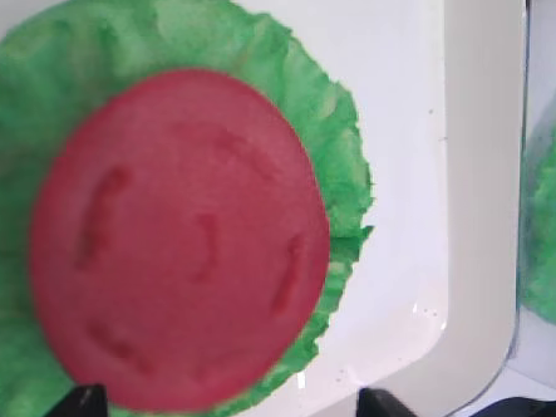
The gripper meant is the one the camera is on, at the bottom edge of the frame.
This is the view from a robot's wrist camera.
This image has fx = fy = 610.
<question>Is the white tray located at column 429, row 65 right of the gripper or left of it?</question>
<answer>Right</answer>
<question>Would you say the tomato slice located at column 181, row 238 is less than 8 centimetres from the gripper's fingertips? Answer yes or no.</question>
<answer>Yes</answer>
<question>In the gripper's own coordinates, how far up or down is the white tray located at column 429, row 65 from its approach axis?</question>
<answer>5.8 centimetres up</answer>
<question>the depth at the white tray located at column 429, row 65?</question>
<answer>20.1 centimetres</answer>
